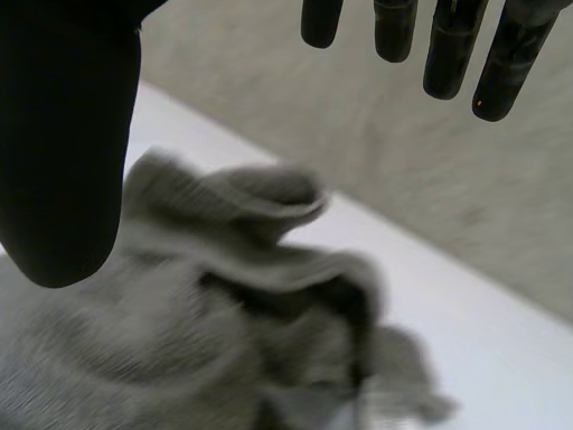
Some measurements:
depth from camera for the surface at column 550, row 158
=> Approximately 54.6 cm.
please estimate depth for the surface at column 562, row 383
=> Approximately 45.7 cm.
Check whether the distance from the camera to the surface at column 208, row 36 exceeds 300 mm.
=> Yep.
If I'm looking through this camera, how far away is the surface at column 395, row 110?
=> Approximately 64.0 cm.
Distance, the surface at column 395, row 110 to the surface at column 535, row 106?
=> Approximately 18.5 cm.
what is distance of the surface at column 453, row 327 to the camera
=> Approximately 48.6 cm.
